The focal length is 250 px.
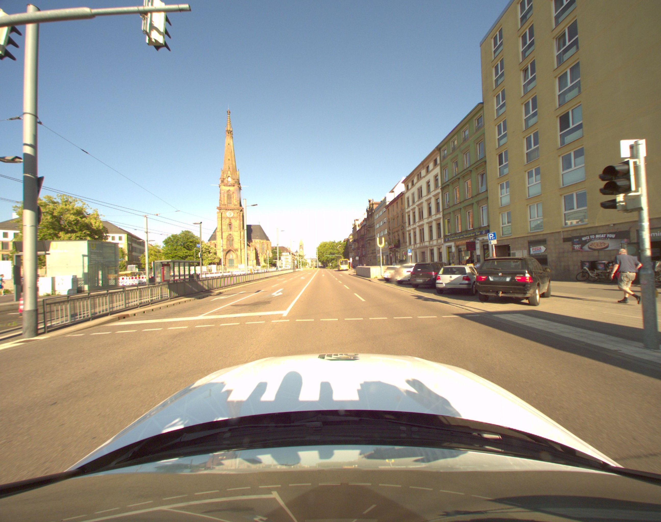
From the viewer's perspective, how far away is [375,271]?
1085 inches

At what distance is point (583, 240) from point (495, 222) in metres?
8.06

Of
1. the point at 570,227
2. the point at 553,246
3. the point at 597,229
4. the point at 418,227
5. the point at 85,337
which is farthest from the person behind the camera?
the point at 418,227

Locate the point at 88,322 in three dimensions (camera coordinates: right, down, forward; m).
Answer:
(-8.02, 2.03, 8.04)

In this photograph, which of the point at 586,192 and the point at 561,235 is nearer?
the point at 586,192

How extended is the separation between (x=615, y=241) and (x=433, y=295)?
11.6m

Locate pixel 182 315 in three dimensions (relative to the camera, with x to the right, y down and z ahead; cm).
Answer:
(-544, 198, 885)

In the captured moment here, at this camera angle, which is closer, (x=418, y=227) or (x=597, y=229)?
(x=597, y=229)

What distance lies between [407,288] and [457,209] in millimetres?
18869

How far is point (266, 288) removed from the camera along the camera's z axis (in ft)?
64.6

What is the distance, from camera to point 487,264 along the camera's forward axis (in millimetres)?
9478

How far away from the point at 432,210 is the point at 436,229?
3105 millimetres

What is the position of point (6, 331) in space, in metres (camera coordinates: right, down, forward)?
(-10.07, 2.18, 7.58)

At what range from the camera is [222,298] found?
13.8 m

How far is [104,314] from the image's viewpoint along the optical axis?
893 cm

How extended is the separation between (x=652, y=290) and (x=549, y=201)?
17.4 metres

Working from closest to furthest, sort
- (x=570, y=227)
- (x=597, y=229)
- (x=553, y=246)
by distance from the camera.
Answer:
(x=597, y=229)
(x=570, y=227)
(x=553, y=246)

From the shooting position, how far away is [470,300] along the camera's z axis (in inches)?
389

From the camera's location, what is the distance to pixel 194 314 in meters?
8.97

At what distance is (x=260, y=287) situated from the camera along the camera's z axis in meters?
21.7

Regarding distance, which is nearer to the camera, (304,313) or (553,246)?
(304,313)

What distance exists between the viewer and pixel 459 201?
29167 mm

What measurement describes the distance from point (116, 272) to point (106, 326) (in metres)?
19.9
